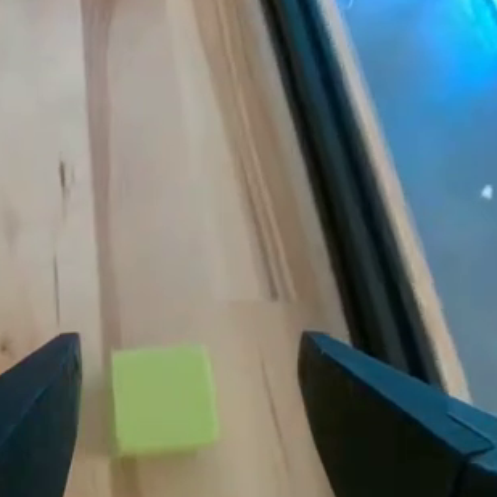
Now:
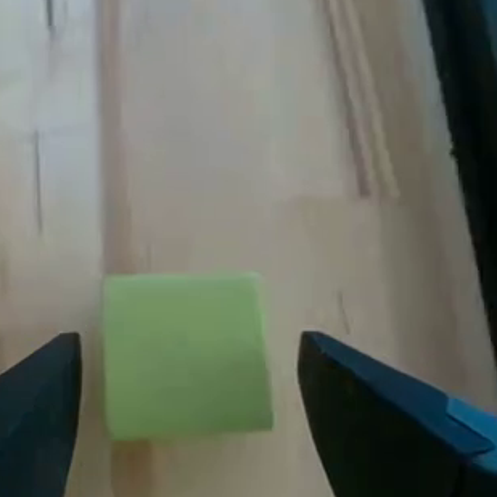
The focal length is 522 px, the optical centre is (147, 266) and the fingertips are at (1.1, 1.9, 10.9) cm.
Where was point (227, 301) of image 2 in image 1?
[187, 363]
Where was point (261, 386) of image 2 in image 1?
[209, 416]
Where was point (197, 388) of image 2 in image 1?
[171, 417]
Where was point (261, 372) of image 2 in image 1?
[209, 407]
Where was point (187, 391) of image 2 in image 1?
[165, 419]
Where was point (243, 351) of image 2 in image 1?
[199, 395]
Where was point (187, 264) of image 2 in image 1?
[159, 343]
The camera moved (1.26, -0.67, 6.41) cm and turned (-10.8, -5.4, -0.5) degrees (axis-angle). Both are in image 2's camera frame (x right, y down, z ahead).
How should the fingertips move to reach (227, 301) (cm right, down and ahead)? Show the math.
In image 1: (187, 363)
Lens distortion: small
With the camera's turn undone = (187, 363) rotated by (10.8, 5.4, 0.5) degrees = (236, 265)
Parallax in y = 265 − 301 = -36 px
Pixels from centre = 265 − 266 = -1 px
Depth = (focal length × move down − pixels from centre × move ahead) / parallax = (522 × (-0.67) − (-1) × 6.41) / (-36) = (-349.74 − (-6.41)) / (-36) = -343.33 / (-36) = 9.5 cm
Right of the camera = (x − centre x) × depth / focal length = (227 − 147) × 9.5 / 522 = 1.5 cm
Down from the camera = (y − centre y) × depth / focal length = (301 − 266) × 9.5 / 522 = 0.6 cm
Offset = (right, down, depth) − fingertips = (1.5, 0.6, 9.5) − (1.1, 1.9, 10.9) = (0.4, -1.3, -1.4) cm
If I closed now, would that point be between the fingertips? maybe
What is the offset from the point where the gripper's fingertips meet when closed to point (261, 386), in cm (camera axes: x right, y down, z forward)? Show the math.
In image 1: (209, 416)
Lens distortion: small
With the camera's turn undone = (209, 416) rotated by (10.8, 5.4, 0.5) degrees = (256, 316)
Parallax in y = 316 − 386 = -70 px
Pixels from centre = 316 − 266 = 50 px
Depth = (focal length × move down − pixels from centre × move ahead) / parallax = (522 × (-0.67) − 50 × 6.41) / (-70) = (-349.74 − 320.5) / (-70) = -670.24 / (-70) = 9.6 cm
Right of the camera = (x − centre x) × depth / focal length = (261 − 147) × 9.6 / 522 = 2.1 cm
Down from the camera = (y − centre y) × depth / focal length = (386 − 266) × 9.6 / 522 = 2.2 cm
Offset = (right, down, depth) − fingertips = (2.1, 2.2, 9.6) − (1.1, 1.9, 10.9) = (1.0, 0.3, -1.3) cm
If I closed now, would that point be between the fingertips? yes
